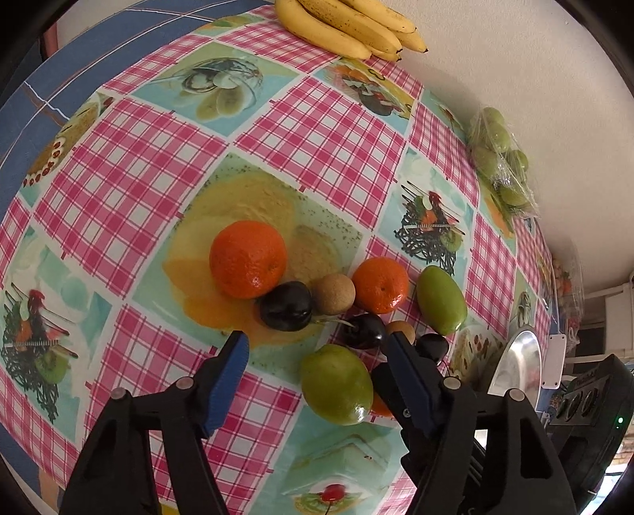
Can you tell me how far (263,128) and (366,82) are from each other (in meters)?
0.16

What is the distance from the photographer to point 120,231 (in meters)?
0.11

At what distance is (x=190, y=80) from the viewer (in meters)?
0.14

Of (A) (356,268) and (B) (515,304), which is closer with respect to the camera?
(A) (356,268)

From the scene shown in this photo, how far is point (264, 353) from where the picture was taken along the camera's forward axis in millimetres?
136

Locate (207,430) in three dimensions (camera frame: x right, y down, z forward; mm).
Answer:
(-34, 50, 59)

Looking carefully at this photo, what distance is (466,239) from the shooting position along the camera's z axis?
22.9 centimetres

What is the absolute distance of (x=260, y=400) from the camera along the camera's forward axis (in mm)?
129

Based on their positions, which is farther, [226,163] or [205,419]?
[226,163]

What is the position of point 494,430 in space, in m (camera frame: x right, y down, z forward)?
(0.064, 0.057, 0.055)

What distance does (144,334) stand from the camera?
111 millimetres

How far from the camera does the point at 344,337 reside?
0.15m

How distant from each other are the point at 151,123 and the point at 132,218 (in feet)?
0.26

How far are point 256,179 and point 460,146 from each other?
0.31 meters

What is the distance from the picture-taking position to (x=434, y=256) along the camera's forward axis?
0.20 meters

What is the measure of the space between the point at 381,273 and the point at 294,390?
0.09 m

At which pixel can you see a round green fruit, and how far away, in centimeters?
(337, 384), 11.9 centimeters

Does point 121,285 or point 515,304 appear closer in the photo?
point 121,285
